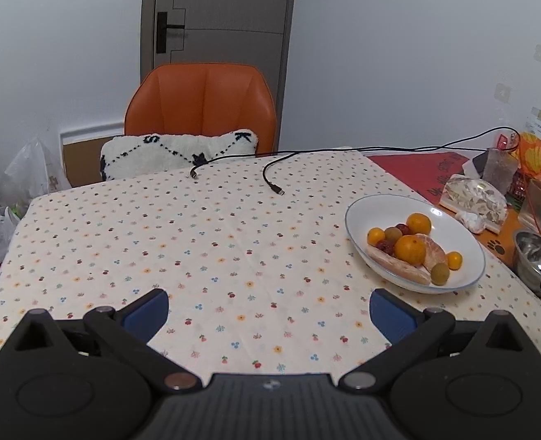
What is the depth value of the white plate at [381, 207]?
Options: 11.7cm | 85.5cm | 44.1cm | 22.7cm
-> 44.1cm
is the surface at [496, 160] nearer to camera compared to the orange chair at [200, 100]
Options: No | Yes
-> Yes
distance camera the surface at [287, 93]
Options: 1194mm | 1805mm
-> 1805mm
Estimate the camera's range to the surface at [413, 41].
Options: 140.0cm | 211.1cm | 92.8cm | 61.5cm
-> 92.8cm
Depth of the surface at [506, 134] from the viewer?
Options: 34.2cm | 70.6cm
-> 70.6cm
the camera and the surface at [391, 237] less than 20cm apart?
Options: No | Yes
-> No
